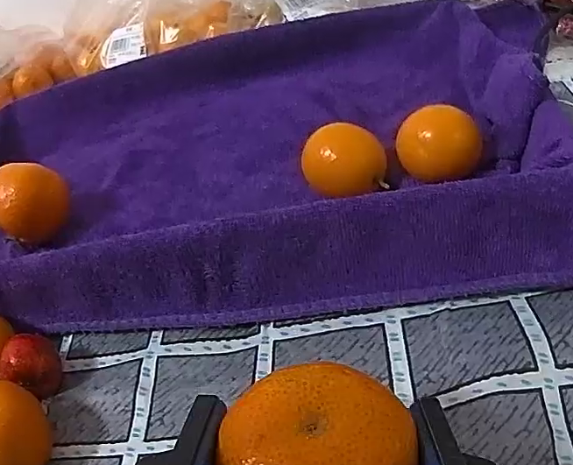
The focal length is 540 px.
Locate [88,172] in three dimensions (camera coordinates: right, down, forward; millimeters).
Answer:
(-116, -37, 301)

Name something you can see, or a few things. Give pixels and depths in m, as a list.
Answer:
- big orange (315, 459): 0.090 m

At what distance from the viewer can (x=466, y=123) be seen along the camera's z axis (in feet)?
0.646

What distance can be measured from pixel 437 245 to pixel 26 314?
0.506 ft

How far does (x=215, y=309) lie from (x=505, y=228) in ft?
0.325

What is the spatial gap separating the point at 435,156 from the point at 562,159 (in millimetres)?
53

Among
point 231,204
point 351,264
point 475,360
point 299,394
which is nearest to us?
point 299,394

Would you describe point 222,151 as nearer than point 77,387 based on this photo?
No

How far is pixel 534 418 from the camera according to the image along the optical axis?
0.418 ft

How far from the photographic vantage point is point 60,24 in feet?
1.674

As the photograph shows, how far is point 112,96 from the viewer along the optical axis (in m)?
0.352

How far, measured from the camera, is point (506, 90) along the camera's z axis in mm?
199

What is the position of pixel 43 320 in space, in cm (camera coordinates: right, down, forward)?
(-9.5, 3.2, 19.3)

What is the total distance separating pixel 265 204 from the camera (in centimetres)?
23.0

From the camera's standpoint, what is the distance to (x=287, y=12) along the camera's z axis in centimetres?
36.6

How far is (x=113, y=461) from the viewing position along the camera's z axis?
0.152 m

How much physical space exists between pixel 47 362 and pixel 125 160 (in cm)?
14.9

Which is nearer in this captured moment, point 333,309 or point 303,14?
point 333,309
